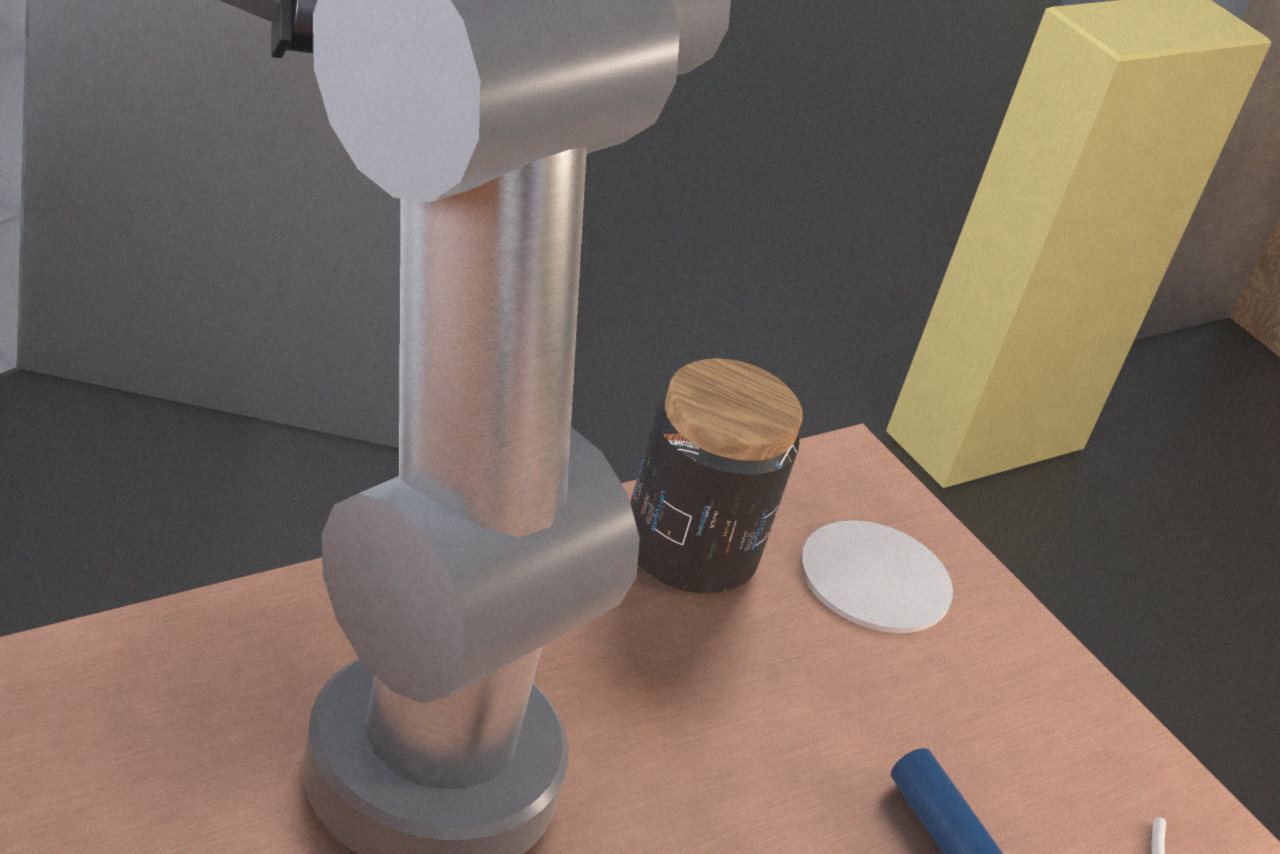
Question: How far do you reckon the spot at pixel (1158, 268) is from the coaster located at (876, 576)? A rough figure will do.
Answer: approximately 1.3 meters

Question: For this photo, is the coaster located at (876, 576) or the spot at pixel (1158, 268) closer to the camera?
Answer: the coaster located at (876, 576)

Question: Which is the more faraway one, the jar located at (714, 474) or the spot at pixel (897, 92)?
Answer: the spot at pixel (897, 92)

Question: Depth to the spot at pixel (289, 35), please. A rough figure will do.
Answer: approximately 1.0 meters

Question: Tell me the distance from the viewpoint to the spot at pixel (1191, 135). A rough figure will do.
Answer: approximately 2.1 meters

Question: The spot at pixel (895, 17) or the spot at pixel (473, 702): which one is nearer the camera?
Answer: the spot at pixel (473, 702)

